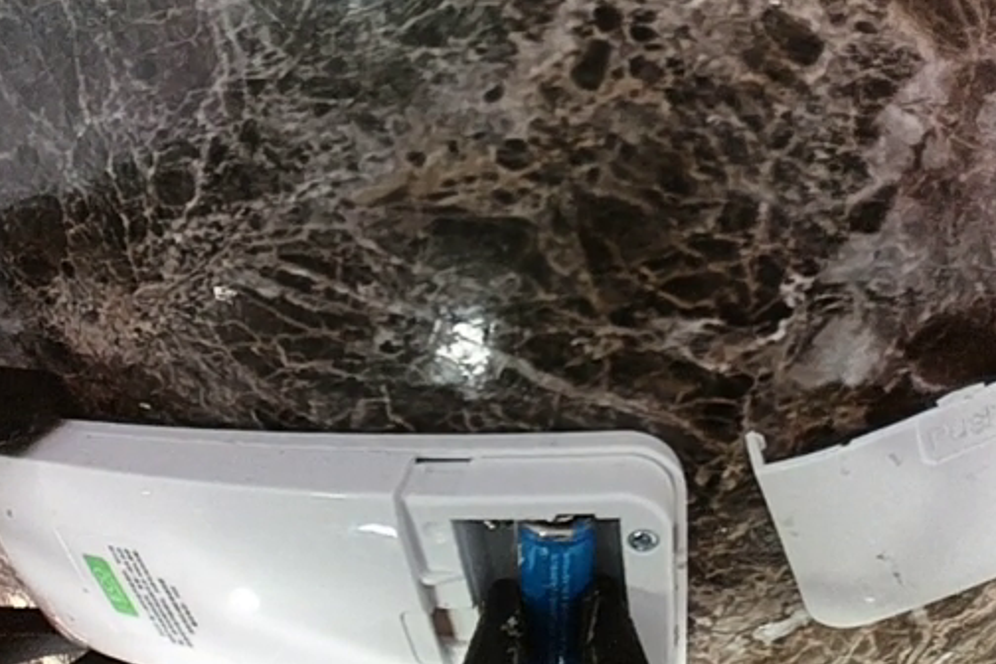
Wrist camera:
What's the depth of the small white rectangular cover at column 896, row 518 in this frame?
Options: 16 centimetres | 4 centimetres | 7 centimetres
7 centimetres
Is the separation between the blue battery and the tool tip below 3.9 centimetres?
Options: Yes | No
Yes
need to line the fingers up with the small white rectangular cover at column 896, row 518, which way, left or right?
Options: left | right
right
